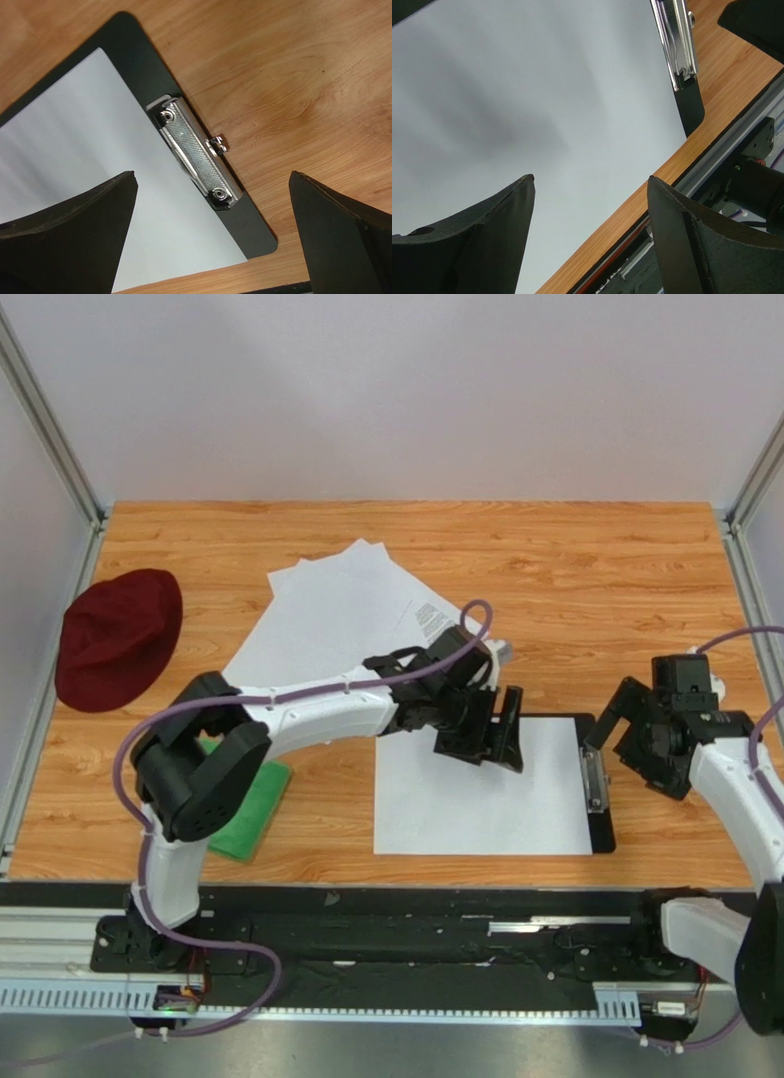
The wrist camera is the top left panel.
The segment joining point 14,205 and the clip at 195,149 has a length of 22.4cm.
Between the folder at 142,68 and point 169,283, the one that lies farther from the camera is point 169,283.
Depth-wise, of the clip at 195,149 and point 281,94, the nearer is point 281,94.
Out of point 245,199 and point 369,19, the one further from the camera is point 245,199.
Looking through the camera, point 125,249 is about 27.7cm away.
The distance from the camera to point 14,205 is 29.2cm.
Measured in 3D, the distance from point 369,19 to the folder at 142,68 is 13.9cm.
